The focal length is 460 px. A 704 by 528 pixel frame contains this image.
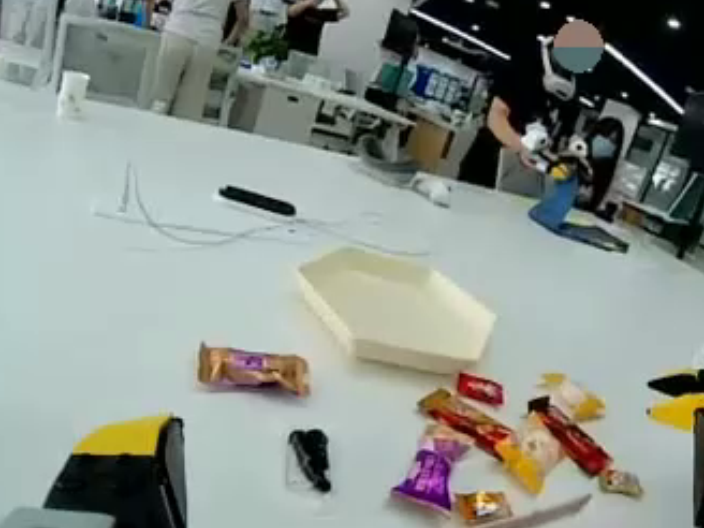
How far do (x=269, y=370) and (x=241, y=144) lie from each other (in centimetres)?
74.9

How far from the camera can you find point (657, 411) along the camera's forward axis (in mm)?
263

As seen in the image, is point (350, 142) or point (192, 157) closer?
point (192, 157)

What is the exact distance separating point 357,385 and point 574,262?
0.759 meters

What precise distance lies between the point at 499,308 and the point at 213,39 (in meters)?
2.178

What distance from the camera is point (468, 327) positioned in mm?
482

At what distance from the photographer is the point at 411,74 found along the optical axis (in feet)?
13.211

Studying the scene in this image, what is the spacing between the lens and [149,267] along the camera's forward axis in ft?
1.363

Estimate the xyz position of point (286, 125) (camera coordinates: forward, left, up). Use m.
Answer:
(2.836, 0.443, 0.881)

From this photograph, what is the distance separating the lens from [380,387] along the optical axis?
0.368 meters

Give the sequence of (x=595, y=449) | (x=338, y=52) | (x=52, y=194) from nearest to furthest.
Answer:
(x=595, y=449)
(x=52, y=194)
(x=338, y=52)

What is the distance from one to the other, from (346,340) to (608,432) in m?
0.270

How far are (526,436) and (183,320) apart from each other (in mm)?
290

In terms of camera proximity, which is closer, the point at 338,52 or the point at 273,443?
the point at 273,443

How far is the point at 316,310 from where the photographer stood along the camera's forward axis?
0.423m

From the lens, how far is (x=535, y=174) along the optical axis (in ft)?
5.399

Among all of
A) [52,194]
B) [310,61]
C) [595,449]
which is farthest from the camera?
[310,61]

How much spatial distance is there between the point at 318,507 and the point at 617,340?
0.542 metres

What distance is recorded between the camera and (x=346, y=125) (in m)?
3.986

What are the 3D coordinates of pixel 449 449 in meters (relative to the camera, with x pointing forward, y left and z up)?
(0.298, -0.064, -0.133)

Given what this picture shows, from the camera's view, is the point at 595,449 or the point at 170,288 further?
the point at 170,288

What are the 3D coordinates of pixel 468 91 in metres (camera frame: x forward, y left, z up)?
(5.262, -1.437, 2.165)

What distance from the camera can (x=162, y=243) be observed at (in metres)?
0.466
